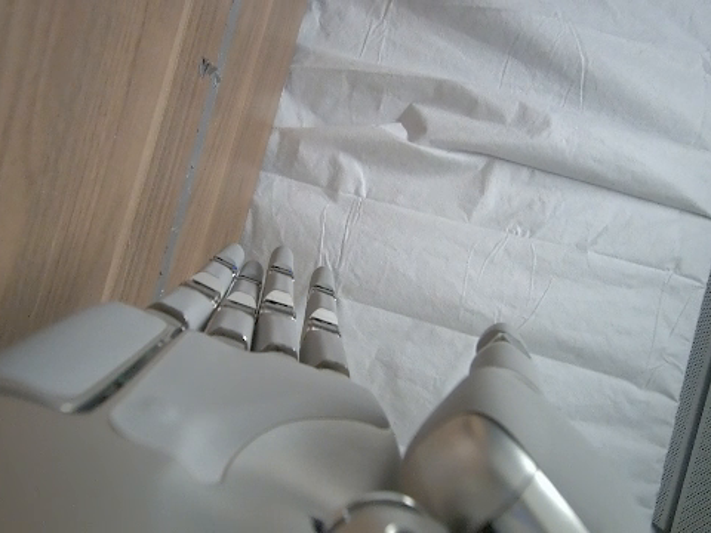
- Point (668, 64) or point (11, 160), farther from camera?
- point (668, 64)
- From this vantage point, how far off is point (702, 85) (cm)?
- ~65 centimeters
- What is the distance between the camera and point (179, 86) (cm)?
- ~26 centimeters
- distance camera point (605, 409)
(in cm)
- ~63 centimeters
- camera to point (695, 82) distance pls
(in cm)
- ~65 centimeters
